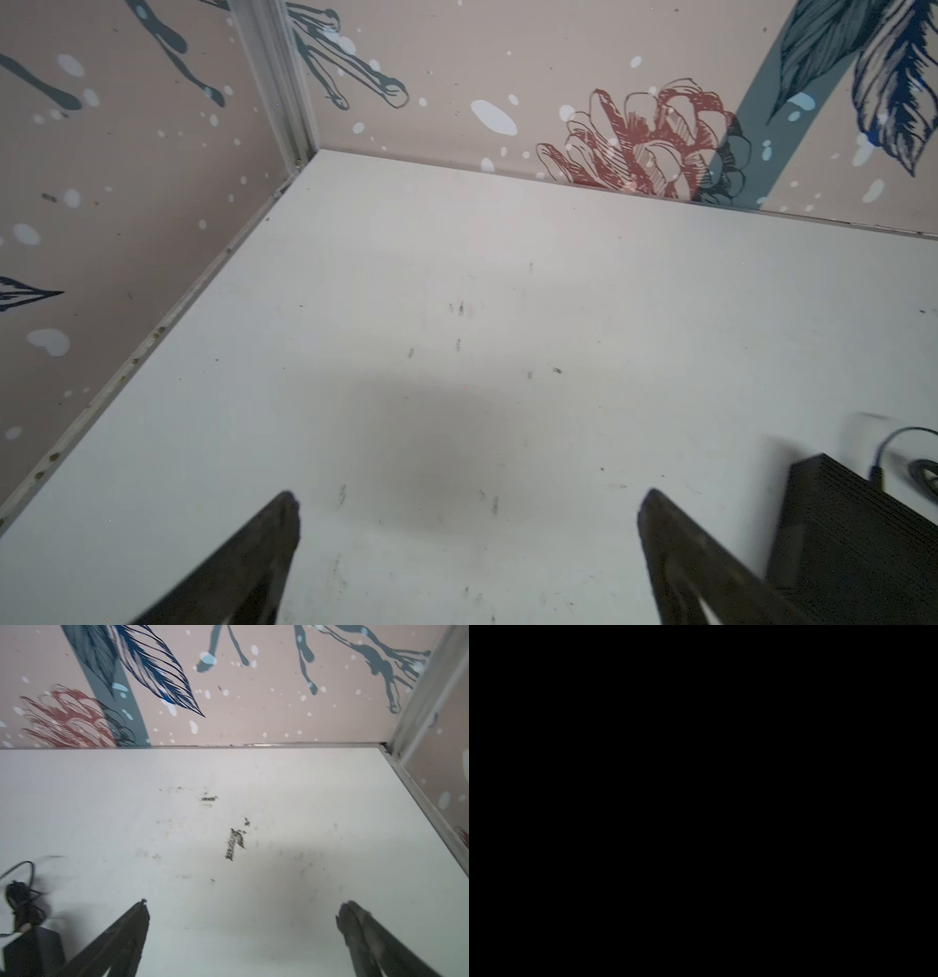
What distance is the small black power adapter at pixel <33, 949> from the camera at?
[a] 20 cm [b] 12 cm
[a]
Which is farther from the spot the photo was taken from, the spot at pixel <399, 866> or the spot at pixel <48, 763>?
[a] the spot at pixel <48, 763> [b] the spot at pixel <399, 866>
[a]
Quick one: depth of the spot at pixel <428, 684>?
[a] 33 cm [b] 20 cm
[a]
